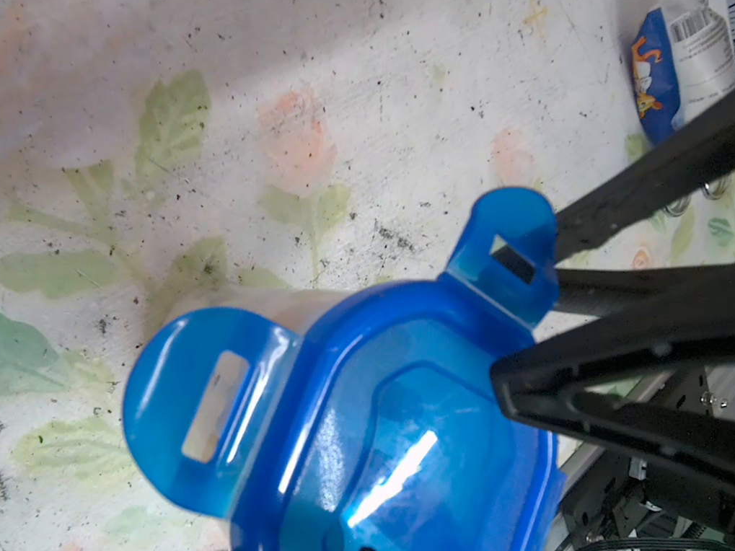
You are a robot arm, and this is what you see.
real distance the spot at pixel (187, 82) to the spot at pixel (387, 415) (centimeters) ... 18.0
the spot at pixel (333, 98) distance to camera (centimeters) ... 26.0
the spot at pixel (187, 82) distance to camera (centimeters) ... 21.5
the spot at pixel (387, 415) z-depth (centimeters) ... 10.0
